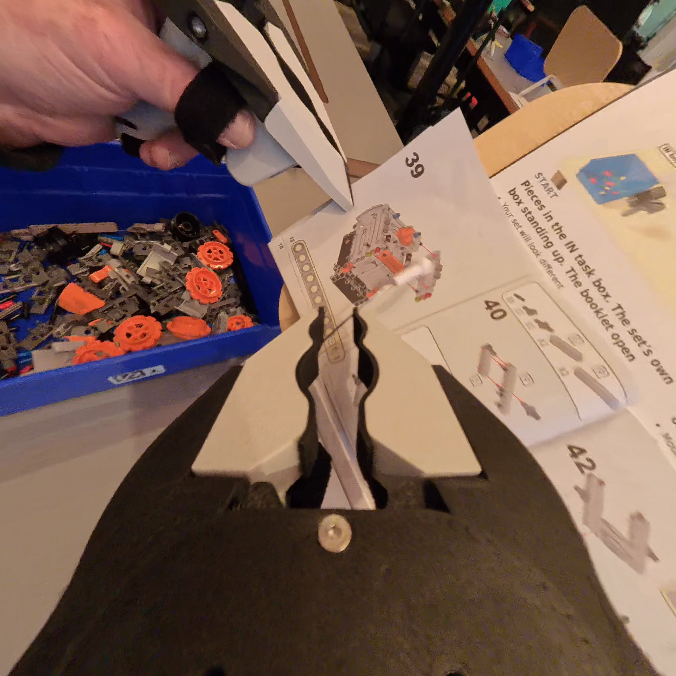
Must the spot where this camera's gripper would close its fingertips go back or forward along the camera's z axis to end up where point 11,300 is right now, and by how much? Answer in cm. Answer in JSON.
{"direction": "forward", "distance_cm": 11.2}

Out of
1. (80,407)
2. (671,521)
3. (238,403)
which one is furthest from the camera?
(80,407)

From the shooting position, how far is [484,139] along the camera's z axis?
0.164m

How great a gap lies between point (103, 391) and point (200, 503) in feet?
0.946

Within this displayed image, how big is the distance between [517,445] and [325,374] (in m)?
0.108

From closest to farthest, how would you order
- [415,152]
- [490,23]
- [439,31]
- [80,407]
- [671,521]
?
[671,521]
[415,152]
[80,407]
[490,23]
[439,31]

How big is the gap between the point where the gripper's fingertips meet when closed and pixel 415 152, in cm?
10.7

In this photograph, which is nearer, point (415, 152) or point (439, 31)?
point (415, 152)

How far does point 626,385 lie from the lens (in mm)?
120

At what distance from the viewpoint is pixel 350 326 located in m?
0.166

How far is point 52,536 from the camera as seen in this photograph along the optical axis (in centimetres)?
22.0

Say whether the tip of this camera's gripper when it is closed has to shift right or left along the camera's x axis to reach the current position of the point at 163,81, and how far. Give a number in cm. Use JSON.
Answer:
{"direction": "left", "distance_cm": 8.2}

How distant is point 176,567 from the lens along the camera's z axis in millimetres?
45

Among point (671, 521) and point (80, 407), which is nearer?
point (671, 521)

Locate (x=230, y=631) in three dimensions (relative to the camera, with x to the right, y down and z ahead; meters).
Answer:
(-0.015, 0.041, 0.039)

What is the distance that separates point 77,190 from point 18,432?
0.229 m

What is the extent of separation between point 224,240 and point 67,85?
9.51 inches

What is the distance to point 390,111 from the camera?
6.956 ft

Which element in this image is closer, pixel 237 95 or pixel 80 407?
pixel 237 95

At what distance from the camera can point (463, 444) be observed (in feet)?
0.227

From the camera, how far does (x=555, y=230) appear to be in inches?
5.76

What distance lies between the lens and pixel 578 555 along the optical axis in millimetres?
51

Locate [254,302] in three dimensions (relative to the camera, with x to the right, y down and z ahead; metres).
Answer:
(-0.104, -0.044, 0.354)

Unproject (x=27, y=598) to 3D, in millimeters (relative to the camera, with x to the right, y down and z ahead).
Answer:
(-223, 187, 204)

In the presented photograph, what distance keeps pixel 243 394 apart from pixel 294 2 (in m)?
1.042

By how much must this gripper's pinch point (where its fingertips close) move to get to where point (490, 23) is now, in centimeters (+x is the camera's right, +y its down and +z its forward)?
(85.6, -175.2, 143.9)

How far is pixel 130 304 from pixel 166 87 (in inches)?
8.62
